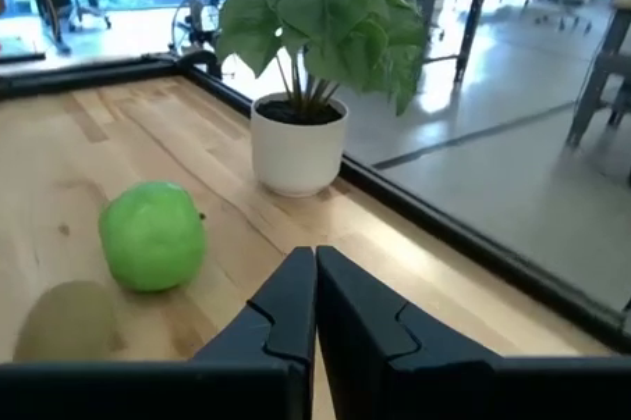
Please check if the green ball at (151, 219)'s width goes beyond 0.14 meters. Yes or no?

no

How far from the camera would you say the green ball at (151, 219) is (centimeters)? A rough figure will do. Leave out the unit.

30

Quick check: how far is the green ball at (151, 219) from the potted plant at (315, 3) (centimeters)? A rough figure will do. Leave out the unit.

19

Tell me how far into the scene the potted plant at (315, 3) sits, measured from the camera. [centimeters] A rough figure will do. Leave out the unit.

32

